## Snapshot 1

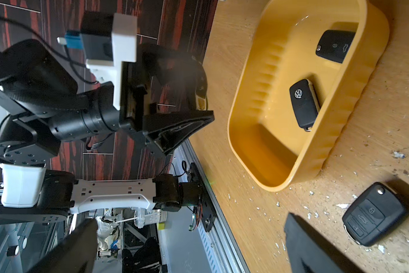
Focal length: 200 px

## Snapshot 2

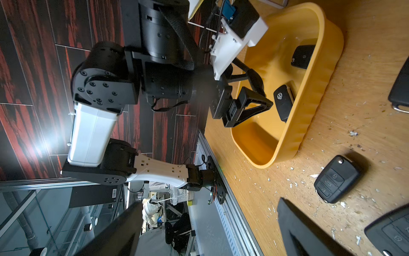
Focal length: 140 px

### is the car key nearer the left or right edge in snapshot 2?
Right

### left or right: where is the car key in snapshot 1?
Right

